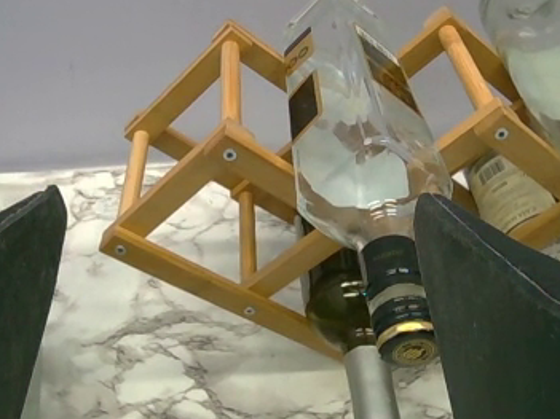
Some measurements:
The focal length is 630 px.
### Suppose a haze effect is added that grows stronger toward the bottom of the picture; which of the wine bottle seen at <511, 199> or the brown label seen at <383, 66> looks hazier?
The wine bottle

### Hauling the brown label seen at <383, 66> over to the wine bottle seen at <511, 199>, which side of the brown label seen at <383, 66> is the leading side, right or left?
Right

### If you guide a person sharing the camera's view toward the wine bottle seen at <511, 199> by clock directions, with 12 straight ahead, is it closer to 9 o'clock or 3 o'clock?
3 o'clock

